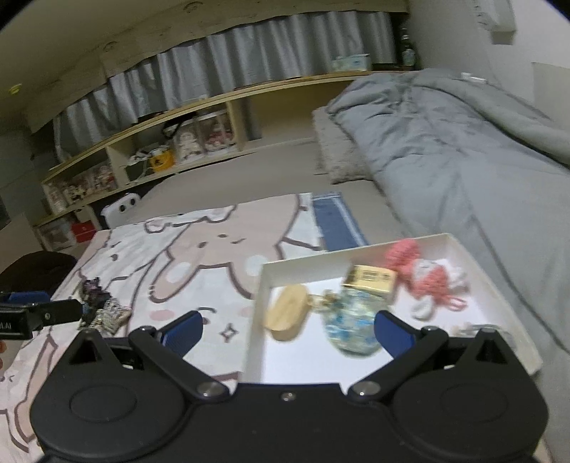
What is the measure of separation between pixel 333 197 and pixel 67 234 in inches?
71.21

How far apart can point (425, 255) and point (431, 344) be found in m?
0.372

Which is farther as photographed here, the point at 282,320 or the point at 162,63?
the point at 162,63

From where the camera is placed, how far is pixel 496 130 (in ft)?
1.588

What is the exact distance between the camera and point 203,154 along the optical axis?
48.26 inches

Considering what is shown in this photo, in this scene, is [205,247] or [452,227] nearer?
[452,227]

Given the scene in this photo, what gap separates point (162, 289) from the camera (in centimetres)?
47.1

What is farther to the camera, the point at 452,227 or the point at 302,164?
the point at 302,164

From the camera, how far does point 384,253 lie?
39.7 centimetres

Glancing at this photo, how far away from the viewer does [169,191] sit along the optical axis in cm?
97.7

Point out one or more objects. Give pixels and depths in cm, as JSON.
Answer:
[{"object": "white tray", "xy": [260, 321], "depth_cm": 34.6}]

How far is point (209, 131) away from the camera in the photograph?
1185mm

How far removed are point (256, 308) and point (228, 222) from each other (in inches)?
13.83

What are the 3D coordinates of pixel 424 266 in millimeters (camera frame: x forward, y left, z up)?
(328, -181, -26)

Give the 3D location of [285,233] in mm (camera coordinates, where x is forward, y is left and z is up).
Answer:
(548, 11, 29)

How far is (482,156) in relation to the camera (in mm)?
392

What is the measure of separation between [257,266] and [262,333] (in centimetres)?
16.9

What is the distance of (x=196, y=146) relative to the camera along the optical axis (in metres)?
1.214
